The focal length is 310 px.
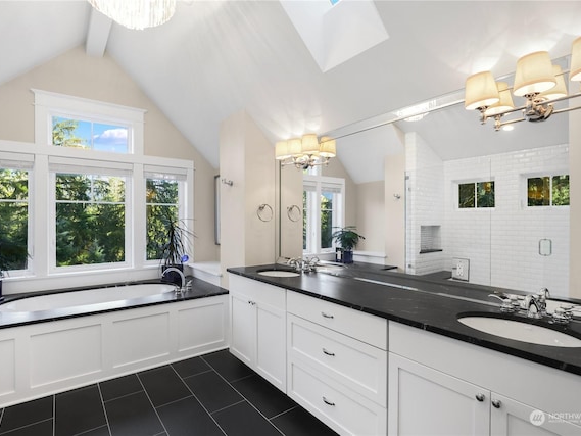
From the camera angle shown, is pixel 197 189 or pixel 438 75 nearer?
pixel 438 75

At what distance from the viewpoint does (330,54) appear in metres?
2.24

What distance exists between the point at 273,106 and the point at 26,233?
300 centimetres

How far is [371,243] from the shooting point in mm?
2250

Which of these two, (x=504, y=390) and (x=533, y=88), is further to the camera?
(x=533, y=88)

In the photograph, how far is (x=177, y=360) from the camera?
2877 millimetres

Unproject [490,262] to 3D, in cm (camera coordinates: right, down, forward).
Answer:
(103, 23, 163)

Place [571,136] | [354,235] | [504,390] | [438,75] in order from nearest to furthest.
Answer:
[504,390], [571,136], [438,75], [354,235]

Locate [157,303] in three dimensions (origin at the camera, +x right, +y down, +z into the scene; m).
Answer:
(-1.23, 0.79, 2.79)

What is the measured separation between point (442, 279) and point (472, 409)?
0.79 meters

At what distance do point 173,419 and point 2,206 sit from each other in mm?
2911

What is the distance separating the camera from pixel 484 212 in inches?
62.9

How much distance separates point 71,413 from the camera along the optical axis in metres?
2.09

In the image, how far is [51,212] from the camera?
133 inches

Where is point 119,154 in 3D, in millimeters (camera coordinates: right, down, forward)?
(-2145, -794, 3772)

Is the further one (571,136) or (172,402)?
(172,402)

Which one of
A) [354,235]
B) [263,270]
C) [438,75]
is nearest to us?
[438,75]

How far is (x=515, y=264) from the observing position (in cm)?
157

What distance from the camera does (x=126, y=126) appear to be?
390cm

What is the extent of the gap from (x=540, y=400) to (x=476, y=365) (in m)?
0.20

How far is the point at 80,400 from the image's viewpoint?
224 cm

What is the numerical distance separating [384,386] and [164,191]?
3677 millimetres

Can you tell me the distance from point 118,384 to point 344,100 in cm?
295
